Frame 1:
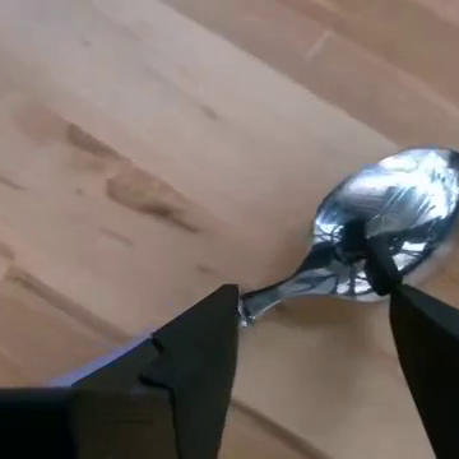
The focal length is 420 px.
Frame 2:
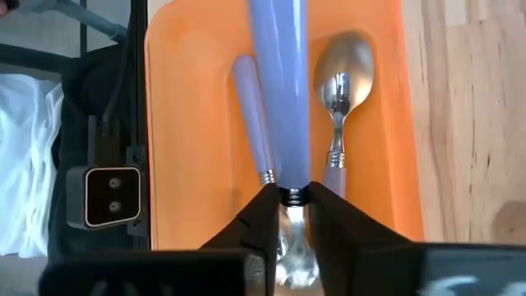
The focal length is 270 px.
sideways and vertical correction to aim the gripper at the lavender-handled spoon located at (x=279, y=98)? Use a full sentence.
The gripper is lined up with the lavender-handled spoon located at (x=279, y=98) once it moves 0.3 inches left and 1.6 inches up.
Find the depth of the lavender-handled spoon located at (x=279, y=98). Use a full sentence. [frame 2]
The distance between the lens and the lavender-handled spoon located at (x=279, y=98) is 3.3 inches.
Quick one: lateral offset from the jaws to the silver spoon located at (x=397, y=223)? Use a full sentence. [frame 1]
The lateral offset of the silver spoon located at (x=397, y=223) from the gripper fingertips is 0.7 inches right.
